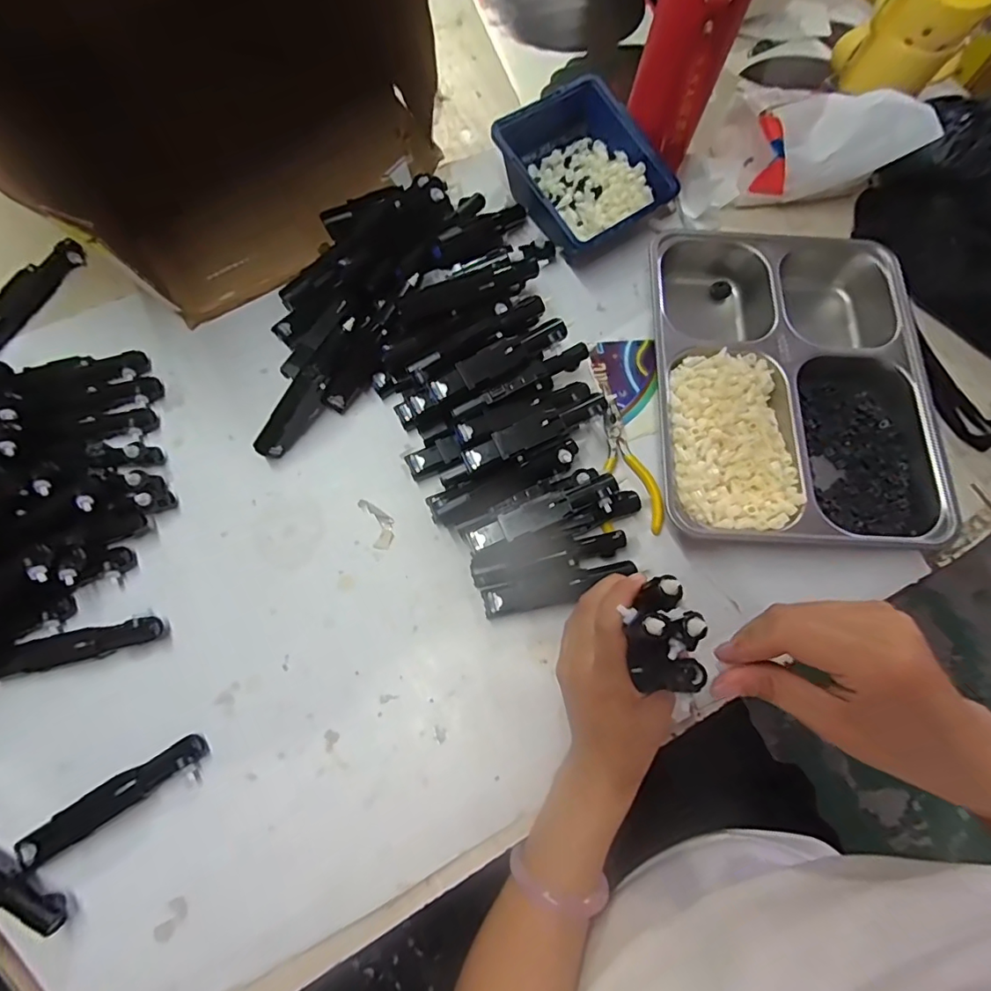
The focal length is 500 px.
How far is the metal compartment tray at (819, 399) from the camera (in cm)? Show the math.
Edge pixels: (800, 235), (800, 544)
Real span ≈ 25.9 cm
Span in pixels = 544 - 235 = 309 px
Depth = focal length · real span / span in pixels = 500 · 25.9 / 309 = 41.9 cm
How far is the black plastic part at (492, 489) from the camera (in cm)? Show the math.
Edge pixels: (431, 516), (578, 450)
Real span ≈ 12.6 cm
Span in pixels = √((578 - 431)² + (516 - 450)²) = 161 px
Depth = focal length · real span / span in pixels = 500 · 12.6 / 161 = 39.1 cm
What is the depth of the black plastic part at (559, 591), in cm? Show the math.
Edge pixels: (483, 603), (637, 571)
Real span ≈ 12.0 cm
Span in pixels = √((637 - 483)² + (603 - 571)²) = 157 px
Depth = focal length · real span / span in pixels = 500 · 12.0 / 157 = 38.2 cm
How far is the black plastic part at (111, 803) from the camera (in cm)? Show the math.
Edge pixels: (18, 860), (205, 739)
Real span ≈ 15.0 cm
Span in pixels = √((205 - 18)² + (860 - 739)²) = 223 px
Depth = focal length · real span / span in pixels = 500 · 15.0 / 223 = 33.6 cm
